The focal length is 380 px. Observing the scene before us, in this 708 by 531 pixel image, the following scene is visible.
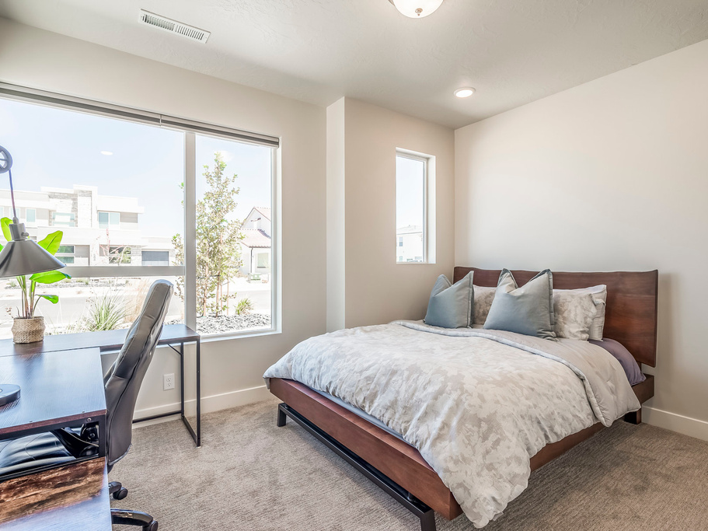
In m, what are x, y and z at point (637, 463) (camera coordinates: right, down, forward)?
(1.65, 1.16, 2.23)

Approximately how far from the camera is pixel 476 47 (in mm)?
2626

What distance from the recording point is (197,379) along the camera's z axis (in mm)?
2590

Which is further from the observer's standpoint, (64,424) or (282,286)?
(282,286)

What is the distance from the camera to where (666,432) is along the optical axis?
268 cm

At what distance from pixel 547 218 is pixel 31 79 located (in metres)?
3.98

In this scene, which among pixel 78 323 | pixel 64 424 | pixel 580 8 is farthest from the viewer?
pixel 78 323

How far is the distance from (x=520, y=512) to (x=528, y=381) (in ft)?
1.98

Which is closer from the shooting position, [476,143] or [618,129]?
[618,129]

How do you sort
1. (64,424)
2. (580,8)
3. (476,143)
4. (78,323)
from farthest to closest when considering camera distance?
(476,143)
(78,323)
(580,8)
(64,424)

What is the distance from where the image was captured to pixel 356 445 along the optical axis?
197 cm

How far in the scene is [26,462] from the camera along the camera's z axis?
126 cm

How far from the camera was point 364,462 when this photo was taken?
6.60 ft

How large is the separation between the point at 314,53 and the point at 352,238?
4.83 feet

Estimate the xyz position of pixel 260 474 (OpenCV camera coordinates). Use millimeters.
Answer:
(-520, 1164, 2125)

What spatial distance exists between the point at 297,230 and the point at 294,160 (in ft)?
2.07

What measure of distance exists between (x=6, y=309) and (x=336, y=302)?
7.59 feet

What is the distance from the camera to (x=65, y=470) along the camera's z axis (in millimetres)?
867

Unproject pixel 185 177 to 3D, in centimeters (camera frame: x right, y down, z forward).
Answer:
(-133, -69, 300)

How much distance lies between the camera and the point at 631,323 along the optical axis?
2.79 m

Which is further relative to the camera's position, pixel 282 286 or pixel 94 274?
pixel 282 286

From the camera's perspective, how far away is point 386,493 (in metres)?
1.85

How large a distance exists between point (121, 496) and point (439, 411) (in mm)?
1563
